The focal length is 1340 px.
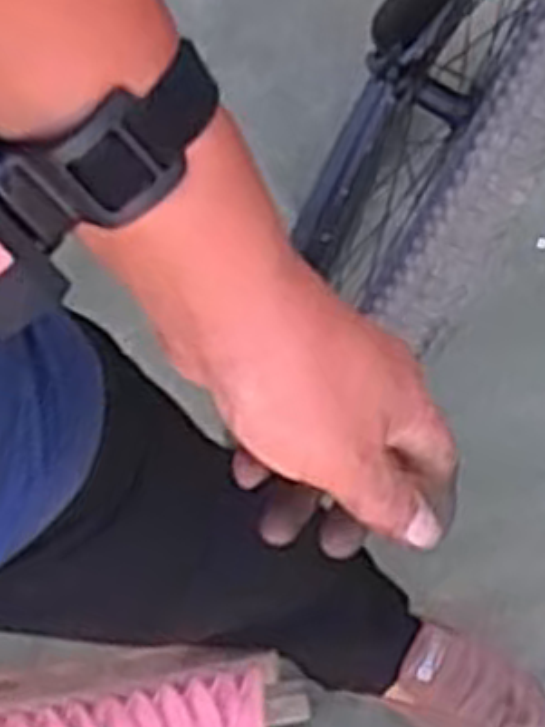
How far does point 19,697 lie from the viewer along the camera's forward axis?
3.023ft

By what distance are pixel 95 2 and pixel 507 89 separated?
39.5 centimetres

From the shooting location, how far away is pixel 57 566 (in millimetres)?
658

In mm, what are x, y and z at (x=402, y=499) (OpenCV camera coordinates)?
(49, 51, 495)

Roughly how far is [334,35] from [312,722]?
0.715 meters

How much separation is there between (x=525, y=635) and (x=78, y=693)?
456 mm

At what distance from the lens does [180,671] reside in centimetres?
92.6

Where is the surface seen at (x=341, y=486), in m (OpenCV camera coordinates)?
(0.025, 0.045, 0.483)

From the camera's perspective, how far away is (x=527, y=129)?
737 mm

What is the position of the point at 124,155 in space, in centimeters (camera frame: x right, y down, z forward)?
(-4.4, -6.2, 41.1)

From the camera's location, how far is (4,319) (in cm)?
44.2

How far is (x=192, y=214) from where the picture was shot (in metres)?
0.431

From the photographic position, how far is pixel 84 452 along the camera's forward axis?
61.0cm

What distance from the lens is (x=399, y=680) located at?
1101 millimetres

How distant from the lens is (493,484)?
1.235m

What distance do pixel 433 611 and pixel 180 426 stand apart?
1.865 ft
